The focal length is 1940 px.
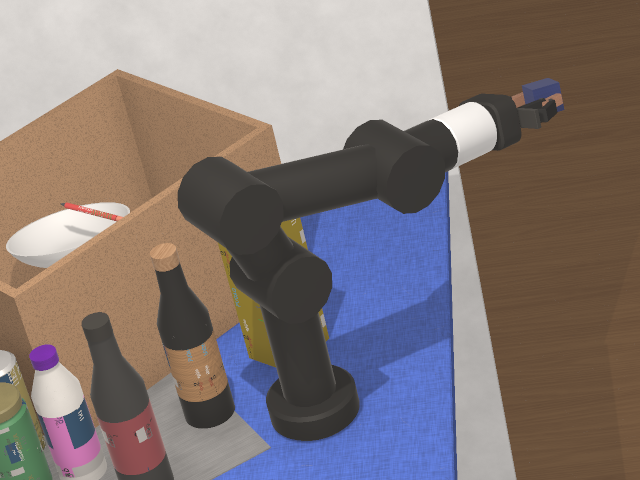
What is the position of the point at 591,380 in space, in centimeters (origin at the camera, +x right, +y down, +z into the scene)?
(48.8, 25.3, 349.7)

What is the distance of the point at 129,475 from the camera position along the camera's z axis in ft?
7.007

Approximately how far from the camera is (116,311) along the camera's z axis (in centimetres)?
225.3

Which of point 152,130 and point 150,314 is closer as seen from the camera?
point 150,314

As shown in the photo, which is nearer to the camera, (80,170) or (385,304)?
(385,304)

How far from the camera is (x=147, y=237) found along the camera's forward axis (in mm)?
2254

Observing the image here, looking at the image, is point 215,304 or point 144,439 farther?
point 215,304

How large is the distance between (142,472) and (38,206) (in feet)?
1.649

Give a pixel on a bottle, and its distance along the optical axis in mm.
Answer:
[65,418], 2144 mm

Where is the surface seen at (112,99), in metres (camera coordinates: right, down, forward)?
(-0.271, -0.183, 2.536)

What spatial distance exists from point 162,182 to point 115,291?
1.225ft

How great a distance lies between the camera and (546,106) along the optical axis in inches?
85.63

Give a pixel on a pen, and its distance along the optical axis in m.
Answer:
(91,211), 2.388 m

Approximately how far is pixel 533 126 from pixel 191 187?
0.403m

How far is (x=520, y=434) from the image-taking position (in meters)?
3.413

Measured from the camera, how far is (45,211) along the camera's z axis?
2.511 metres

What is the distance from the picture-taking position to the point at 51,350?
2.128 metres

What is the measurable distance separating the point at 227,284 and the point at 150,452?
0.310 m

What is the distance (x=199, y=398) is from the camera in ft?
7.272
